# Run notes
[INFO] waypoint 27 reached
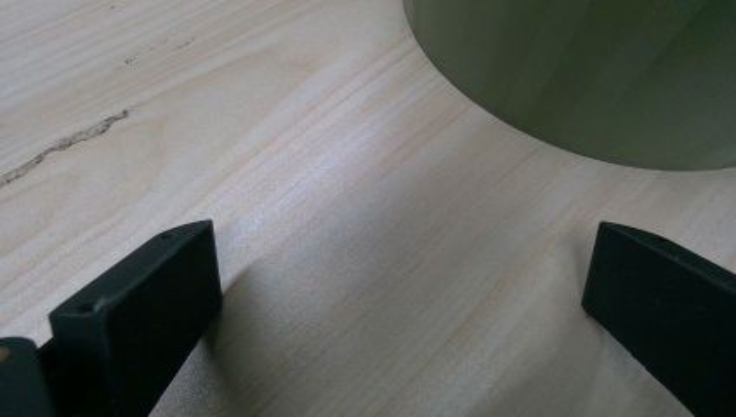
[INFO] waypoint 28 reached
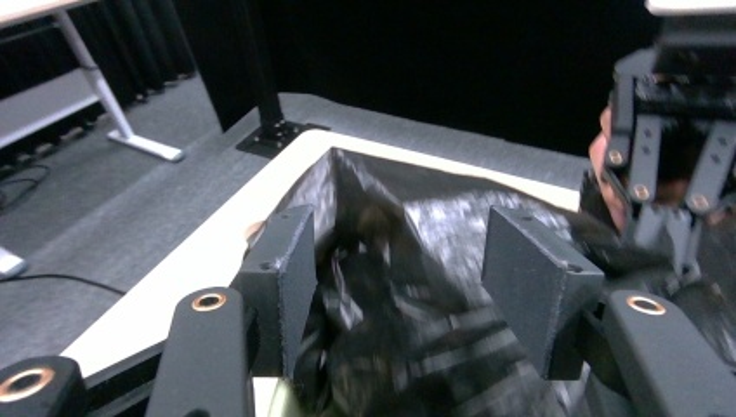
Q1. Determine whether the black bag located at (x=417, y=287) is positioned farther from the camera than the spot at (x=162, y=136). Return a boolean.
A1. false

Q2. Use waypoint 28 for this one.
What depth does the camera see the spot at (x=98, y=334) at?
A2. about 0.409 m

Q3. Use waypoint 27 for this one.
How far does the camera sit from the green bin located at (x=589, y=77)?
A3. about 0.094 m

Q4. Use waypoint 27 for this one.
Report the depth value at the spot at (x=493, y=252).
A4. about 0.102 m

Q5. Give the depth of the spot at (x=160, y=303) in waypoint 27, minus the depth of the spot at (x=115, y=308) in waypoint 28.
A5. -0.368 m

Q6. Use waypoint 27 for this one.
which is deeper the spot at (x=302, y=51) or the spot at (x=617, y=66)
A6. the spot at (x=302, y=51)

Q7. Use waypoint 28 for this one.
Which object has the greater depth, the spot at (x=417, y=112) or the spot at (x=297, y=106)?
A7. the spot at (x=297, y=106)

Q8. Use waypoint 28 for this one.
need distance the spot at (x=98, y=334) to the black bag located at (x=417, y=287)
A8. about 0.441 m

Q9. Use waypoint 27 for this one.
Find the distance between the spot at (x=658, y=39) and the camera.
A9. about 0.080 m

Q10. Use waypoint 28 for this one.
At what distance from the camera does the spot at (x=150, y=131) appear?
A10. about 1.969 m

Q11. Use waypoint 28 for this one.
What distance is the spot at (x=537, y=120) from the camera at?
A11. about 1.243 m

